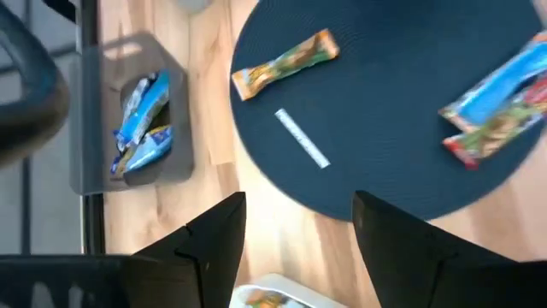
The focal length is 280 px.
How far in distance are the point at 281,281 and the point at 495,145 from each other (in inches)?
11.17

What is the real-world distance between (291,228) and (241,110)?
0.17m

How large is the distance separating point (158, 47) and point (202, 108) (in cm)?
9.6

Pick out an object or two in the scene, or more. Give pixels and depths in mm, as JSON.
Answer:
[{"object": "blue bar", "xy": [504, 85], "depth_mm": 294}, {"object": "orange-green bar", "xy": [286, 63], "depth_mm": 363}]

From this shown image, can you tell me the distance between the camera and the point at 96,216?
16.13 inches

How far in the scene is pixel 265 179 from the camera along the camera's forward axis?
0.36 metres

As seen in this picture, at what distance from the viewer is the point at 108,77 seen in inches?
16.71

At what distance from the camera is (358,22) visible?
14.22 inches

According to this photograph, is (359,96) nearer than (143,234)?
Yes

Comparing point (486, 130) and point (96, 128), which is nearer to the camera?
point (486, 130)

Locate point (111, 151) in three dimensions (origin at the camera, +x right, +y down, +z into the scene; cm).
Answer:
(-24.5, -0.9, 41.1)

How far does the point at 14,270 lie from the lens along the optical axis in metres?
0.04

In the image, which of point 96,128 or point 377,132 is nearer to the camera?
point 377,132

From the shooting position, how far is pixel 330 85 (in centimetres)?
35.9

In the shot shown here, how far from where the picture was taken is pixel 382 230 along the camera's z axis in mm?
80

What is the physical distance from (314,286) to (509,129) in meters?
0.28

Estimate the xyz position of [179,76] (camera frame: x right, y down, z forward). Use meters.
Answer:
(-0.135, -0.114, 0.390)

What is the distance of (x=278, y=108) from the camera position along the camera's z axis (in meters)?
0.37
